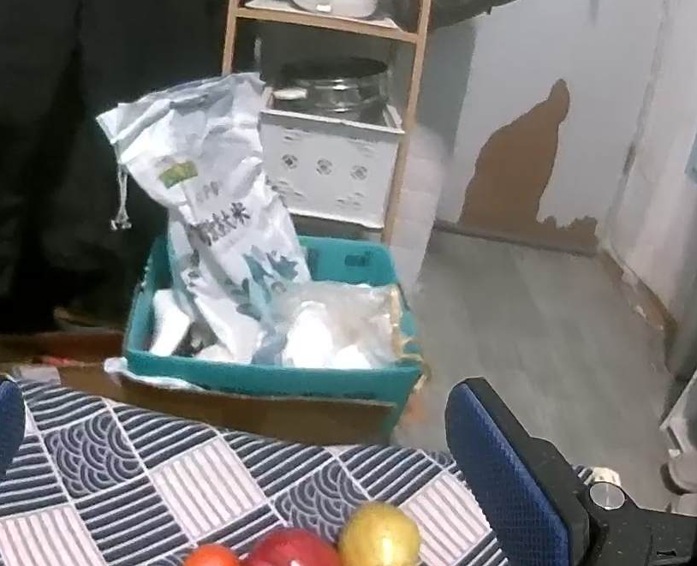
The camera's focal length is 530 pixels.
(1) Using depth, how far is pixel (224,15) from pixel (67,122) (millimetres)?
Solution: 330
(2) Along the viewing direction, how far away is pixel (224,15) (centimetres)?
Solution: 76.0
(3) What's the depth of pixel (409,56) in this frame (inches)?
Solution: 38.8
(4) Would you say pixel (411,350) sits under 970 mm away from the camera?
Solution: yes
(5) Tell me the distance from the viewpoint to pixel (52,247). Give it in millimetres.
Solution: 679
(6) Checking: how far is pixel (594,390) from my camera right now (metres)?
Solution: 1.227
